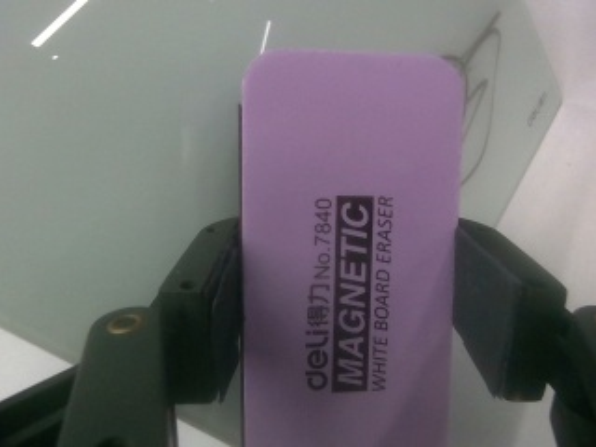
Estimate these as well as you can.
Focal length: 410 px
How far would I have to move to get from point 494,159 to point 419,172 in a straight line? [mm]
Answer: ~114 mm
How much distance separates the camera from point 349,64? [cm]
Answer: ~8.2 cm
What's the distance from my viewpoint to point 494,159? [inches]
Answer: ~7.0 in
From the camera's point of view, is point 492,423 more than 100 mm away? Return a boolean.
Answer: True
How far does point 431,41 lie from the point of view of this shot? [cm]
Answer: ~14.9 cm
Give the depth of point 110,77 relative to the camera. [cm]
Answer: ~10.0 cm
